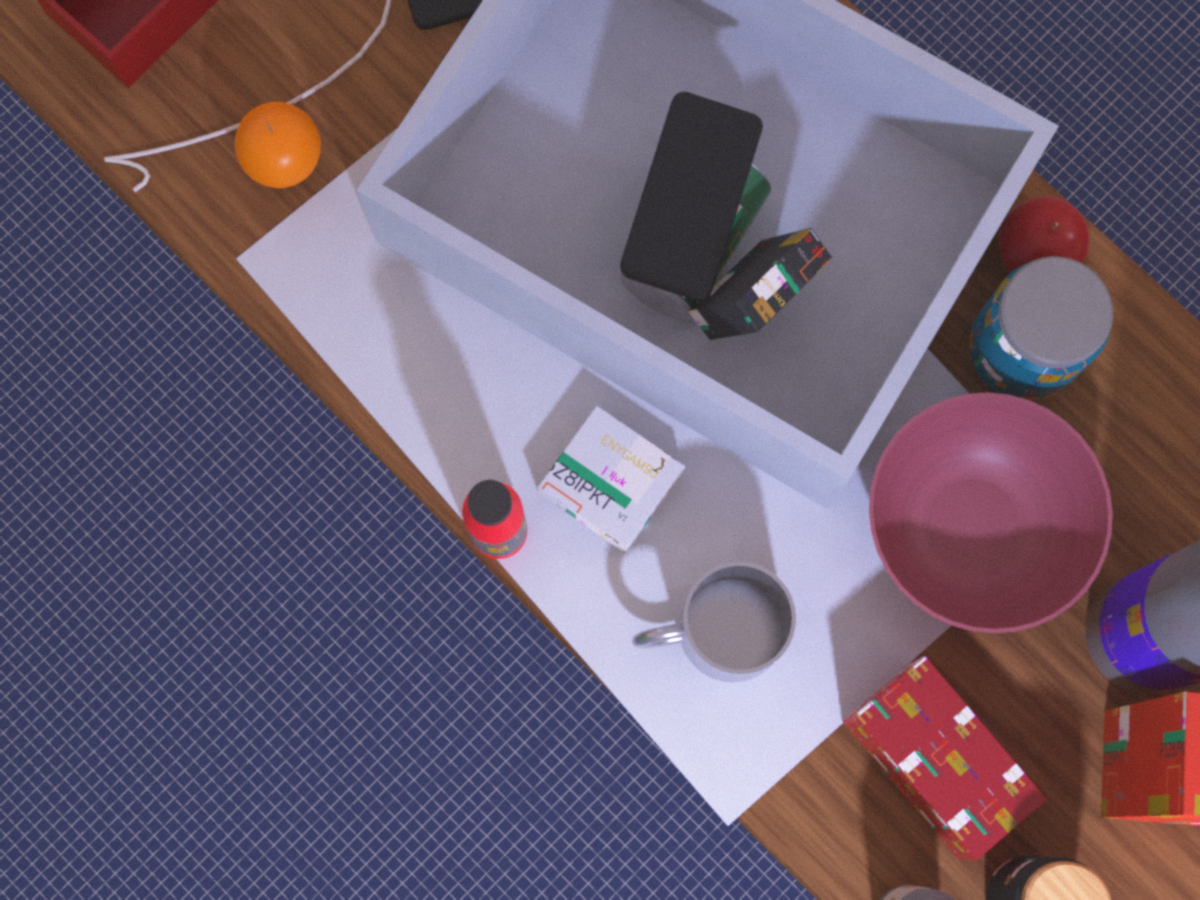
The box at <760, 284> and the jar at <1041, 328> sit about 0.2m from each other.
The camera sees the mug at <731, 623> at a depth of 1.4m.
Along the camera's viewing axis, the box at <760, 284> is 1.3m out.
Along the camera's viewing axis, the jar at <1041, 328> is 1.3m out.
Along the camera's viewing axis, the surface at <474, 47> is 1.4m out.
